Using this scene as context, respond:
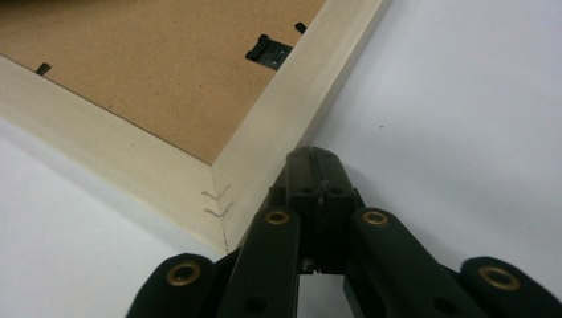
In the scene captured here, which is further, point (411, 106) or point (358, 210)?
point (411, 106)

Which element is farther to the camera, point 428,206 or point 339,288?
point 428,206

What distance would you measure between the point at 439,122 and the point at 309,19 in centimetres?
8.5

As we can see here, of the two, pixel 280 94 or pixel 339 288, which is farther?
pixel 280 94

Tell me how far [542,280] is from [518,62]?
0.095m

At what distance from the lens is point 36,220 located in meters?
0.118

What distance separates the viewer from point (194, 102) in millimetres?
141

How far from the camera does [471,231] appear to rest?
0.104m

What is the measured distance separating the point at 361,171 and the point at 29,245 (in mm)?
135

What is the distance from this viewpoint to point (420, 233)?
105 mm

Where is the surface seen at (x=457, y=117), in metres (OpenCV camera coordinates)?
(0.076, -0.018, 0.123)

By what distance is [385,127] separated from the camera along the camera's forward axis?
0.124 meters

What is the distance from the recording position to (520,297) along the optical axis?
0.166ft

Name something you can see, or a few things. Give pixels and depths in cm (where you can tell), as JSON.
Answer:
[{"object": "black hanger clip", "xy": [267, 52]}, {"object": "stapled corner joint", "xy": [216, 199], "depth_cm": 10.8}]

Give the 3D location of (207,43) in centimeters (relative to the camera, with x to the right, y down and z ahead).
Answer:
(-4.1, -6.5, 16.0)

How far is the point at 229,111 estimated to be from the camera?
0.433ft

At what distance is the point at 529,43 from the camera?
0.137 m

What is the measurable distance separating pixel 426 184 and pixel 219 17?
14.1cm
